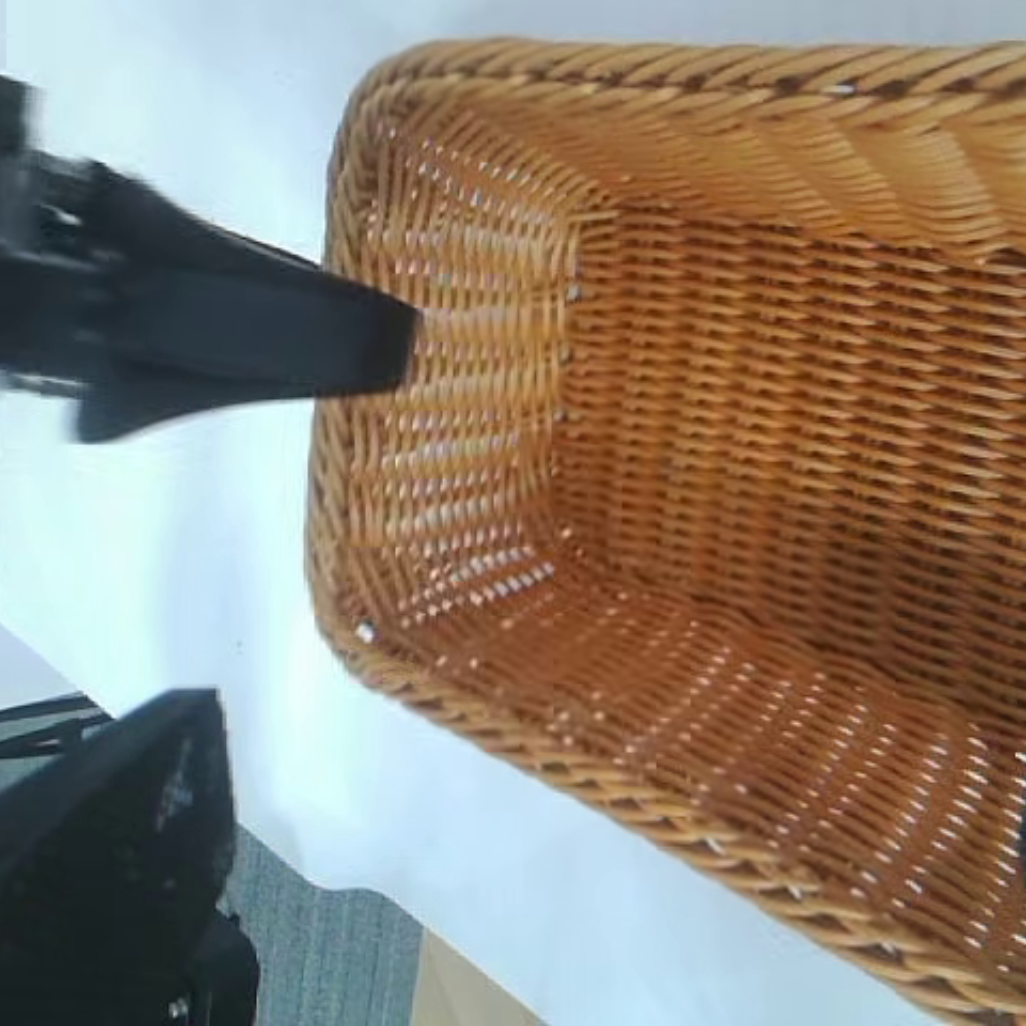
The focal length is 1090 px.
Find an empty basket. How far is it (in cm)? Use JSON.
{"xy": [900, 428], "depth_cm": 30.4}
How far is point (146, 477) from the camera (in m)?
0.540
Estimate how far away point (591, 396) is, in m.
0.365
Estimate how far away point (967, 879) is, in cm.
25.0
